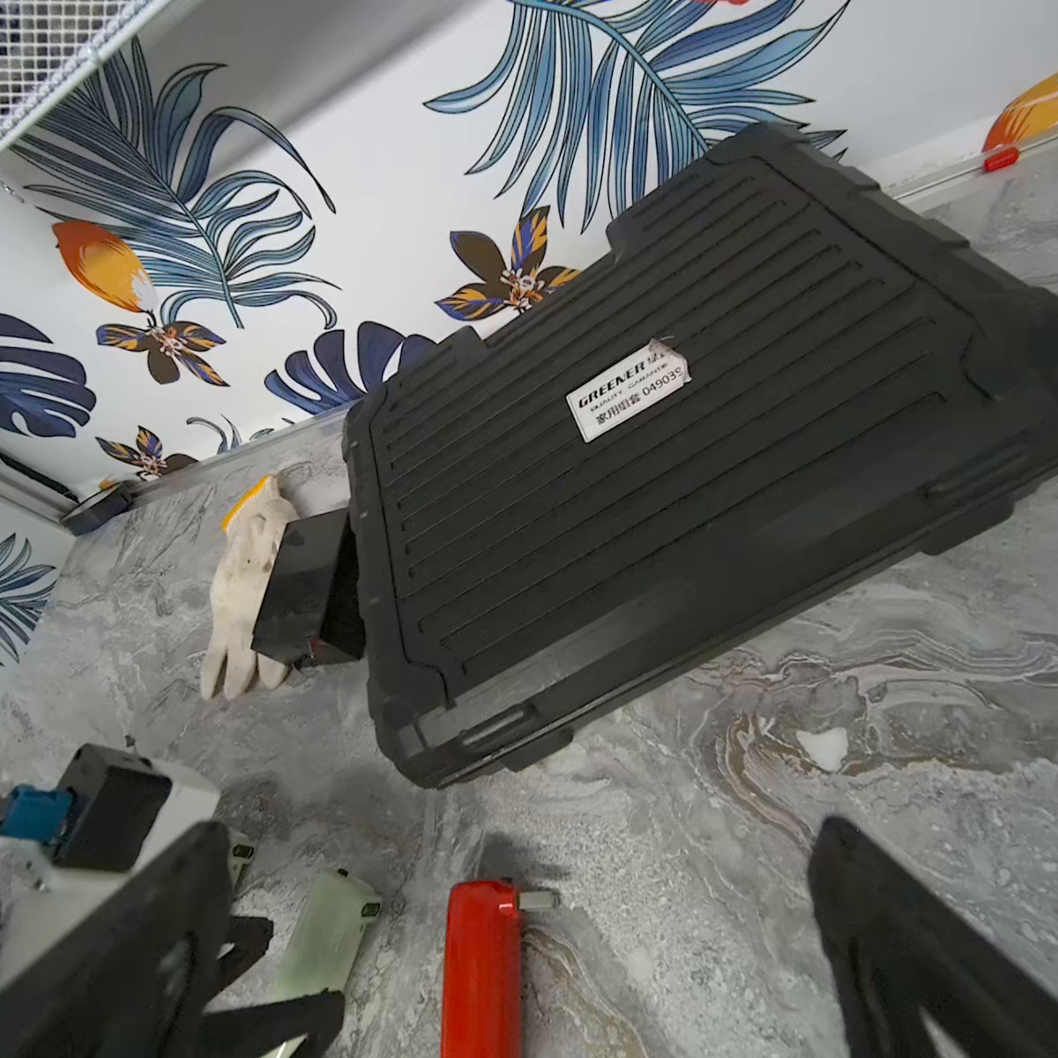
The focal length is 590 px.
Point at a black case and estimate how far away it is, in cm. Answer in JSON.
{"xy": [900, 383], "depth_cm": 25.9}
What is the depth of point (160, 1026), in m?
0.075
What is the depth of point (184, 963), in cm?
7.7
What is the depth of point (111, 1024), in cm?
6.4
